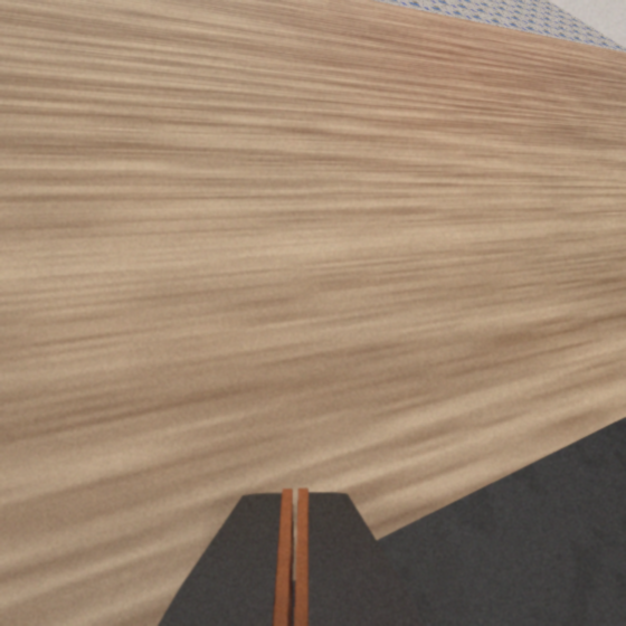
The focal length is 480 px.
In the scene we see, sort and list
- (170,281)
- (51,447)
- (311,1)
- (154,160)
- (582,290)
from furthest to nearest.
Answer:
(311,1) → (582,290) → (154,160) → (170,281) → (51,447)

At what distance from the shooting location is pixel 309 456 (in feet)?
0.355

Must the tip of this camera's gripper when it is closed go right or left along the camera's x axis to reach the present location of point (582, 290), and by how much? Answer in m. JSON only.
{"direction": "right", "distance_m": 0.107}

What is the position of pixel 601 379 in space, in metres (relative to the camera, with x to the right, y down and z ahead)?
(0.092, 0.021, 0.154)

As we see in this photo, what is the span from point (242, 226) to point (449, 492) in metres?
0.098

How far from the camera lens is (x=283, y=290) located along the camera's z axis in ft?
0.463

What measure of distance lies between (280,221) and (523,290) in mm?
91

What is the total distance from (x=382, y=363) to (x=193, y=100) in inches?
5.53

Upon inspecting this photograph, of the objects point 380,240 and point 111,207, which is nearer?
point 111,207

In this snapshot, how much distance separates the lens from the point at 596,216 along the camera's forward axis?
0.769 feet

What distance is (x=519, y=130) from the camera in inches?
11.16

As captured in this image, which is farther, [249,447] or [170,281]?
[170,281]

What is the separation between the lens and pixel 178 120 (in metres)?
0.187

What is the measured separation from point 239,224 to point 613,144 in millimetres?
282

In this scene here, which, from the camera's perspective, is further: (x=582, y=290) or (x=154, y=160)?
(x=582, y=290)

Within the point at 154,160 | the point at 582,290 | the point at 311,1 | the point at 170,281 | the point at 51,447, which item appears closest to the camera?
the point at 51,447

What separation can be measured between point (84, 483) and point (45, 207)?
83 mm

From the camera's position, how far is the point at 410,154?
0.223 metres

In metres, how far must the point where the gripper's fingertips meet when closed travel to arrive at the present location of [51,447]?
0.051

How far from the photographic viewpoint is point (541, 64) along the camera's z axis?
0.401 m

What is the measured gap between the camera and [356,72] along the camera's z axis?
10.73 inches

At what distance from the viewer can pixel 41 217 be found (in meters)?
0.134

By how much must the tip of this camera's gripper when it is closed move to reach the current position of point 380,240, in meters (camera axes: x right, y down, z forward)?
(0.027, -0.059, 0.091)

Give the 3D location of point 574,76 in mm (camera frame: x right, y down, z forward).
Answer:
(219, -198, 404)

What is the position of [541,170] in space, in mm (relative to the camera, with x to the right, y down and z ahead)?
(120, -75, 253)

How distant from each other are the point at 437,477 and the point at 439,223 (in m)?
0.108
